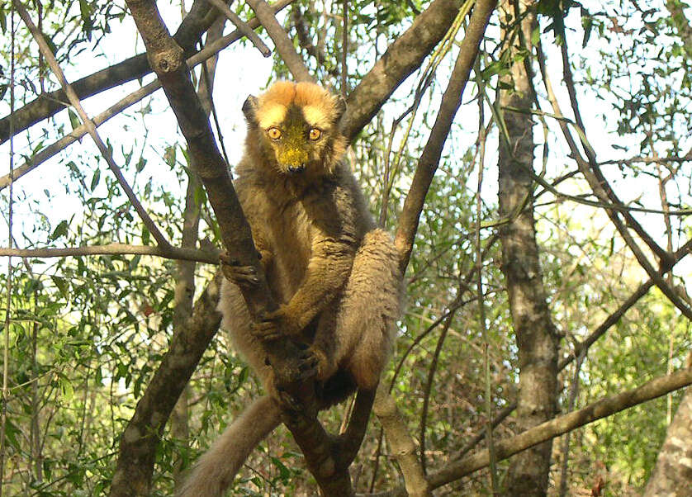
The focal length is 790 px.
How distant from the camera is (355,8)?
613 centimetres

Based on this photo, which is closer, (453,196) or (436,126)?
(436,126)

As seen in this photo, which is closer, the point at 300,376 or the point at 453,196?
the point at 300,376

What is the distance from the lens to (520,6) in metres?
5.79

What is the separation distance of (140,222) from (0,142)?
214 centimetres

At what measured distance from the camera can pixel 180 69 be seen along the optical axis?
2.34 m

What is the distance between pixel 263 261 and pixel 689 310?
7.05 feet

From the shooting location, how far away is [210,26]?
5230 millimetres

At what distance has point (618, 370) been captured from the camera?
27.8 ft

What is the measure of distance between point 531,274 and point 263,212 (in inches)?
87.5

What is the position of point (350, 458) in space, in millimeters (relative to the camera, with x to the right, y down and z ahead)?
(22, 1033, 3861)

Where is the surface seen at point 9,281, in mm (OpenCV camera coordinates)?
(-1538, 149, 3592)

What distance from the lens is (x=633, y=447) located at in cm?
822

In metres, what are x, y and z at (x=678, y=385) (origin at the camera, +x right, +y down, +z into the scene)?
(1.37, 0.57, 3.25)

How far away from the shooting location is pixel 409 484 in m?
3.97

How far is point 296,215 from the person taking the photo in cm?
424

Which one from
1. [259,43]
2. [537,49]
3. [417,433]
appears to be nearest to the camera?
[259,43]

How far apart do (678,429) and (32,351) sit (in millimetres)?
4407

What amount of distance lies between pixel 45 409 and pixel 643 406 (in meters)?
6.38

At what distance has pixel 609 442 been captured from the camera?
8344mm

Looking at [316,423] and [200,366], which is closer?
[316,423]

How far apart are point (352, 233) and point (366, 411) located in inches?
37.5

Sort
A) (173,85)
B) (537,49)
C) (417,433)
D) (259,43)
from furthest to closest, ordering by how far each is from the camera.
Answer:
(417,433) → (537,49) → (259,43) → (173,85)
